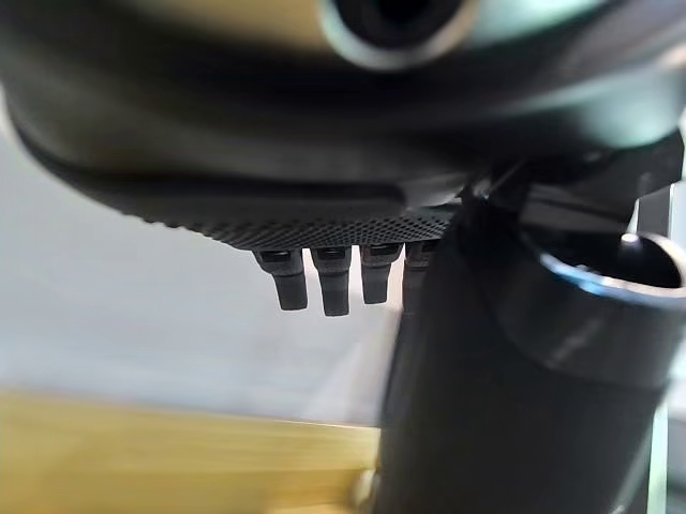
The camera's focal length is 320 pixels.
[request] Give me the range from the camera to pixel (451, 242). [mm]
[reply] approximately 70 mm
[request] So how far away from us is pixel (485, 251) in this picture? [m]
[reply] approximately 0.064 m
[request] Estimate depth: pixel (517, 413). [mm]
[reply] approximately 64 mm
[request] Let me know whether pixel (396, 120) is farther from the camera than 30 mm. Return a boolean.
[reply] true
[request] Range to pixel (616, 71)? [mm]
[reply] approximately 47 mm
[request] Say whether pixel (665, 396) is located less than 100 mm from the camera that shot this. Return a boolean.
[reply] true
